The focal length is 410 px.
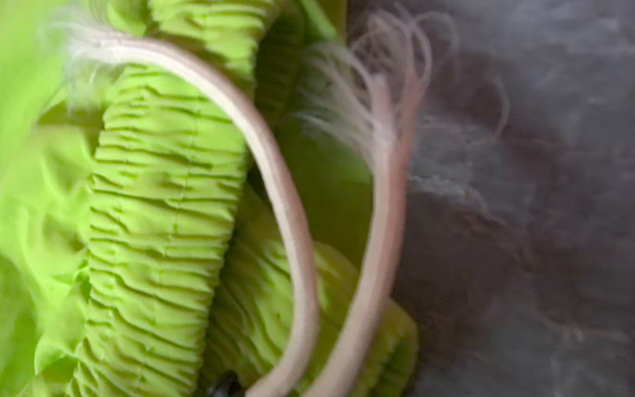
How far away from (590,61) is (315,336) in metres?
0.078

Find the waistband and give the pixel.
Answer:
(164, 235)

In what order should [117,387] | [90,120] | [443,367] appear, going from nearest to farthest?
[117,387] → [443,367] → [90,120]

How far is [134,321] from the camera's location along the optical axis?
0.085 m

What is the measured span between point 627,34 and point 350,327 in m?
0.077

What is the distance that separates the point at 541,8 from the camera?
4.30 inches

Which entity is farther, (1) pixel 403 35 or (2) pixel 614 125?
(1) pixel 403 35

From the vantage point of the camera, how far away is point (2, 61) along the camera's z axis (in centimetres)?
17.3

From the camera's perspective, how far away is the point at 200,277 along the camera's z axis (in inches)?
3.44

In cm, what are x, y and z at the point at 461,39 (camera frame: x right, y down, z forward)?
(3.3, -3.6, 11.6)

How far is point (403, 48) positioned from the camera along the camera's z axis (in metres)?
0.122

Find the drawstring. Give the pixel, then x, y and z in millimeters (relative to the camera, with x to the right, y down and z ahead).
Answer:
(292, 235), at (-6, 7, 86)

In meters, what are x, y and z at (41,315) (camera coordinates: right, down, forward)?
(-0.114, 0.045, 0.144)

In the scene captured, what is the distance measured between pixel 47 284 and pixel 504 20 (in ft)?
0.503

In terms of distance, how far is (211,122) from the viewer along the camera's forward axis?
9.5 cm

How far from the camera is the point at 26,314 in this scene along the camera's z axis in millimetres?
144

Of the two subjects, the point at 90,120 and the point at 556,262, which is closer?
the point at 556,262

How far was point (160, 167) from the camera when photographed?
0.093m

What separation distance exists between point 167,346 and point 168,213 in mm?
29
